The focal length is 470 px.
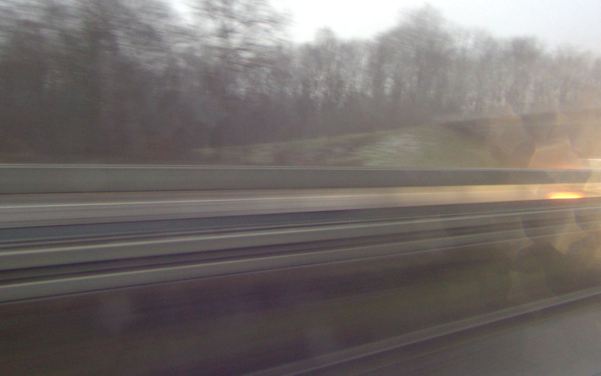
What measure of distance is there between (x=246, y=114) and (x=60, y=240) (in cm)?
4767

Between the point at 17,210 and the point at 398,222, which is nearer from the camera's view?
the point at 17,210

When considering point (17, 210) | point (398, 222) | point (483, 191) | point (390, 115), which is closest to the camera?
point (17, 210)

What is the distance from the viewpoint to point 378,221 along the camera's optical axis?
15.7 feet

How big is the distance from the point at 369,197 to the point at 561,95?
42444mm

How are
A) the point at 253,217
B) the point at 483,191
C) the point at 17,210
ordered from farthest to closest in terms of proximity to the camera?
1. the point at 483,191
2. the point at 253,217
3. the point at 17,210

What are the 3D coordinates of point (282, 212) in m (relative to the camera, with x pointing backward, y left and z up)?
(-4.95, 0.21, -0.25)

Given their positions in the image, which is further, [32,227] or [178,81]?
[178,81]

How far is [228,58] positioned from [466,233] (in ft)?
170

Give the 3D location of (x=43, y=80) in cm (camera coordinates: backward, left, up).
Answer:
(-2968, 1751, 703)

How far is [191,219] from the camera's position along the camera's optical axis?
4209 millimetres

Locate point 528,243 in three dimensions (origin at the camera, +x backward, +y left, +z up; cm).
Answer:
(-814, -369, -85)

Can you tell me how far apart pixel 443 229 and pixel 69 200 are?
3.96 meters

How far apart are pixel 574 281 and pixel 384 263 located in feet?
6.73

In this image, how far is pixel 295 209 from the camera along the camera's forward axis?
5.18 metres

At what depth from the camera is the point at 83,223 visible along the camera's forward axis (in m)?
3.41

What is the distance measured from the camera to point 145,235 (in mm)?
3549

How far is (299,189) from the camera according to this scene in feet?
14.6

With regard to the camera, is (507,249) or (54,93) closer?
(507,249)

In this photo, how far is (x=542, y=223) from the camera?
6689mm

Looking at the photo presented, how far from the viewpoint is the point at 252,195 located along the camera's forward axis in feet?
13.3

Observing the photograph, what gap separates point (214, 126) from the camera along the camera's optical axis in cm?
5361

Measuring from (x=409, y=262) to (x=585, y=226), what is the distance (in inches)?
165
